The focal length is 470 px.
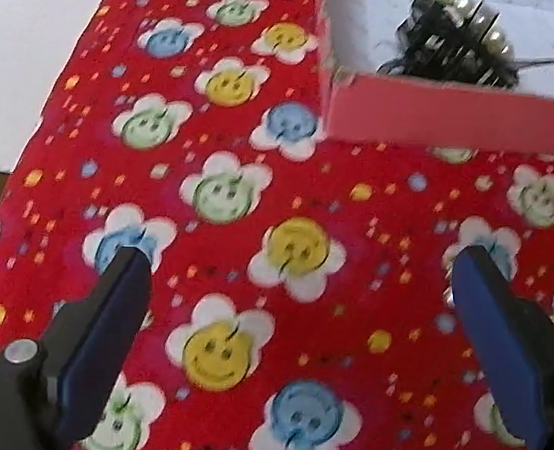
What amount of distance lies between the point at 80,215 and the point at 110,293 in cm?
12.3

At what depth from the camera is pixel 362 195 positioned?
218mm

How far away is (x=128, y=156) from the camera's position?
0.221 meters

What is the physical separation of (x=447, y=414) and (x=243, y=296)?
0.096 metres

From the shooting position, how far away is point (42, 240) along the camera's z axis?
196mm

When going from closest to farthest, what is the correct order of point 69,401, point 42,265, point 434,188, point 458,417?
point 69,401 → point 458,417 → point 42,265 → point 434,188

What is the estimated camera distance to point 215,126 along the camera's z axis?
9.23 inches

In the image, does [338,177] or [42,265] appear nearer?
[42,265]

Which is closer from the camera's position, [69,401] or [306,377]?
[69,401]

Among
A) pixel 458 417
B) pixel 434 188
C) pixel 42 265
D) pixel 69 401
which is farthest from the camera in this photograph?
pixel 434 188

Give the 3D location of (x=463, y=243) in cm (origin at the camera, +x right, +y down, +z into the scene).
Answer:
(8.7, 1.1, 20.6)

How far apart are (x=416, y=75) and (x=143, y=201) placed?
147 millimetres

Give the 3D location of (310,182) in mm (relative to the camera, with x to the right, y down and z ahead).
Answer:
(16, -20, 220)

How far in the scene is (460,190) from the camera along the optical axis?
220mm

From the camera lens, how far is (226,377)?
0.175 m

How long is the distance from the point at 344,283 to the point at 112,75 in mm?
175

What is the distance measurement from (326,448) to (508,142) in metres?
0.176

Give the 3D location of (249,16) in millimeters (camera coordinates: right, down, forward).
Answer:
(-19, -137, 285)

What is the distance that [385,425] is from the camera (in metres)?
0.166

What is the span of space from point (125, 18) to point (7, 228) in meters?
0.165

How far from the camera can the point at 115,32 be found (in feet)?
0.889

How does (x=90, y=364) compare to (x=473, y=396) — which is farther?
(x=473, y=396)

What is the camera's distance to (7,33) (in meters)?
0.457
